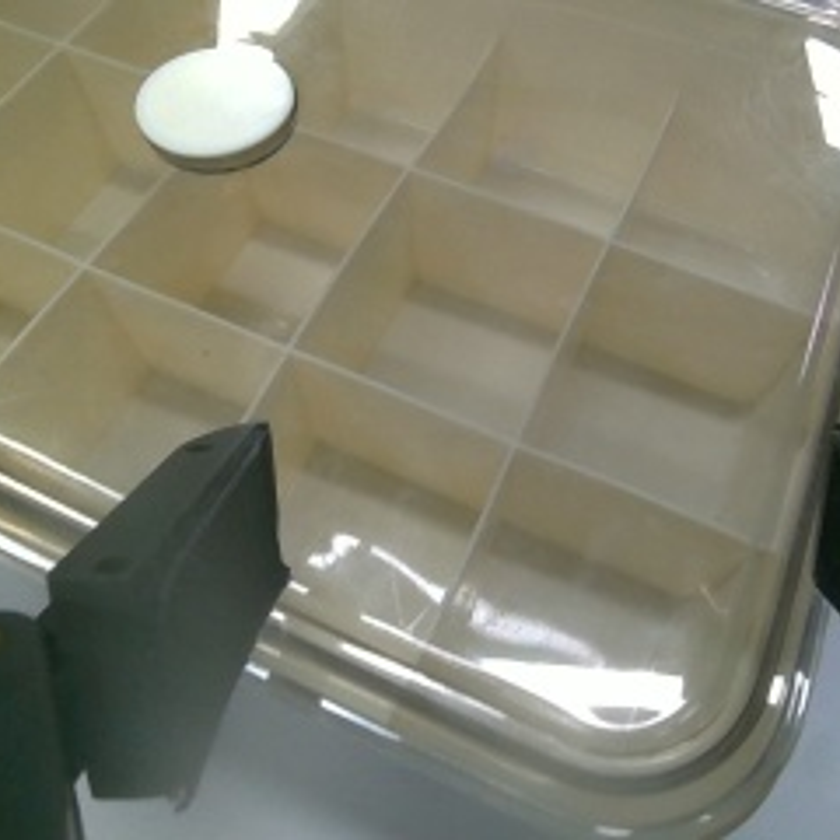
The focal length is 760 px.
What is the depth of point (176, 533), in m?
0.071
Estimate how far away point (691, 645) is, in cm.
19.2
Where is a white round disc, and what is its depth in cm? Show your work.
Position in the image: (215, 106)
Edges: (142, 123), (293, 93)
Apparent size = sqrt((293 - 142)^2 + (123 - 93)^2) = 154 px
Actual size ≈ 3.3 cm
Depth = focal length * actual size / apparent size = 760 * 3.3 / 154 = 16.3 cm
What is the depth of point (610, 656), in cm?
19.3
